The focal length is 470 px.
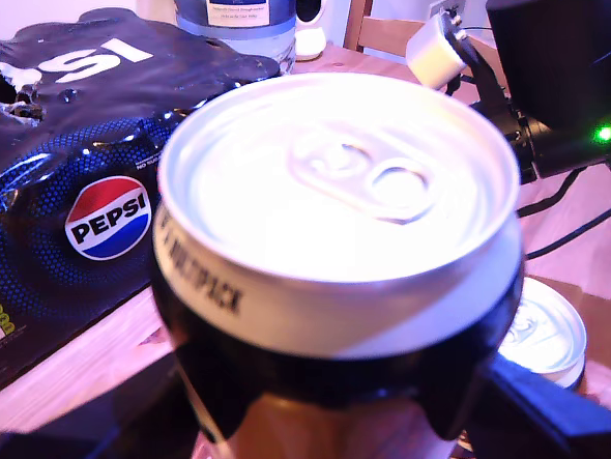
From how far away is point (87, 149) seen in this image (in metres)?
0.30

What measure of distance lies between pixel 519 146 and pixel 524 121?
1.5cm

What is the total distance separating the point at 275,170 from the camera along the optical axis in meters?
0.07

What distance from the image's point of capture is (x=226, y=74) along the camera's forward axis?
38.7 cm

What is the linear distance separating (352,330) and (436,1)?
1.53m

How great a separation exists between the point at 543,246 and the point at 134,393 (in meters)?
0.40

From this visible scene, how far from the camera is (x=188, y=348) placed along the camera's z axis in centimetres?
6.5

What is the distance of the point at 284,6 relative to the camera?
0.58 m

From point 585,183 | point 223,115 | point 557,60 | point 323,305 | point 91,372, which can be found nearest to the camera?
point 323,305

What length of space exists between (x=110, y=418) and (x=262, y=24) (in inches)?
21.97

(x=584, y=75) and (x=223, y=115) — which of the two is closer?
(x=223, y=115)

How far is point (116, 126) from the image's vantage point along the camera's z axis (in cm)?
31.5

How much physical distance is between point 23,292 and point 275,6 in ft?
1.43

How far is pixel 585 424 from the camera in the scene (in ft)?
0.26

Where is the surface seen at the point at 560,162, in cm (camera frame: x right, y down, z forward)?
(15.3, -4.0, 28.1)

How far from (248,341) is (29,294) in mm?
283

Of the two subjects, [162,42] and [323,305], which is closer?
[323,305]

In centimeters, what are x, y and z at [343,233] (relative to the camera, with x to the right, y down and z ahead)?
(0.5, 0.1, 6.1)

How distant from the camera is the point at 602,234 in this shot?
1.395ft

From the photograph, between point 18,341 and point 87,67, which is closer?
point 18,341

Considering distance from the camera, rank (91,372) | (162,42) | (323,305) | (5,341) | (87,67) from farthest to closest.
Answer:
(162,42) > (87,67) > (91,372) > (5,341) > (323,305)

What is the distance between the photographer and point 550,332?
33.2 cm

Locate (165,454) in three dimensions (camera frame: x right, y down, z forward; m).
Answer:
(-0.030, 0.047, 0.099)
